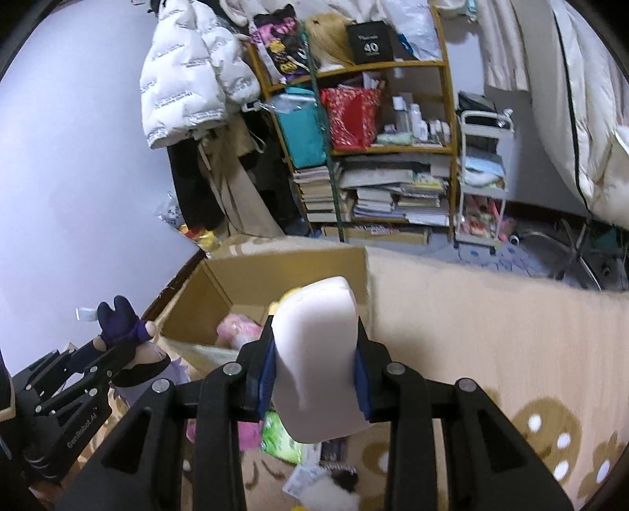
1. Out of the point at (469, 352) and the point at (225, 383), which one is the farther away?
point at (469, 352)
2. Is the point at (497, 230) at less than 16 in from the camera? (Y/N)
N.
3. I need to know which is nearer the camera, the point at (180, 125) or the point at (394, 332).
point at (394, 332)
4. How far does the point at (469, 352) sit from the point at (394, 332) in inches? Digits only.
4.3
5. Of the two, the point at (300, 302) and the point at (226, 397), which is closest to the camera?
point at (226, 397)
6. If you stretched a string from the point at (226, 397) straight to the point at (300, 302), how long would it be in inches? Digits only.
1.9
7. need distance the point at (497, 230) to the point at (225, 383)
I need it in inches. Digits only.
41.5
